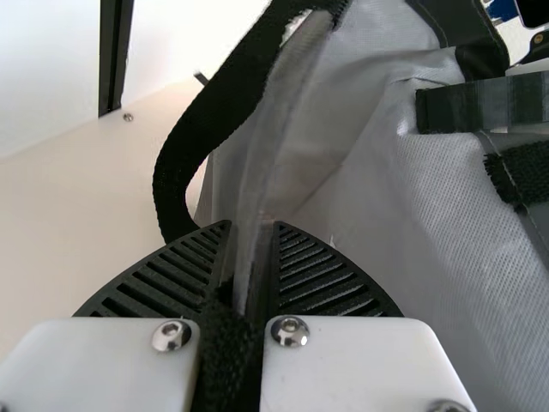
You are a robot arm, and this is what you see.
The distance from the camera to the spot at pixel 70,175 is 42.8 cm.
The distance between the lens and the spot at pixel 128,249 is 42.0 cm.
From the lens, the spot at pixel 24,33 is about 30.2 cm away.
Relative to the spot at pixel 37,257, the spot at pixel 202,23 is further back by 11.6 cm.
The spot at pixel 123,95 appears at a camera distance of 48.1 cm.
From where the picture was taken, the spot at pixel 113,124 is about 48.6 cm away.
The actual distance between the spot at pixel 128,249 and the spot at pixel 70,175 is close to 12.2 cm.
